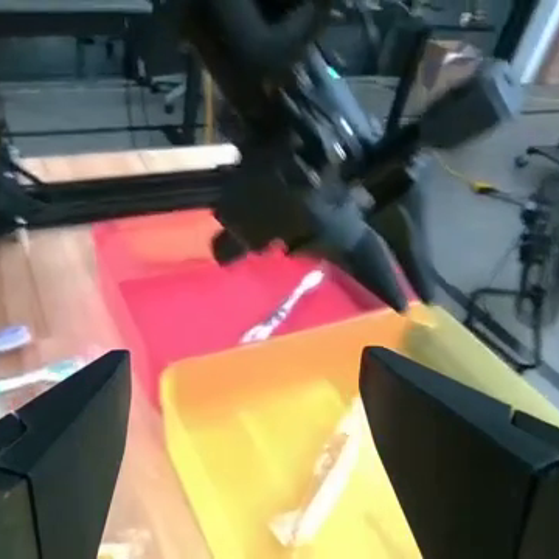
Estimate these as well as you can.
Q1. The toothbrush seen at <283, 311>, left or right of the fingertips, and how much in cm?
A1. 6.2 right

Q2. How much does the wrist need to advance for the fingertips to be even with the toothbrush seen at <283, 311> in cm? Number only.
A2. 34.9

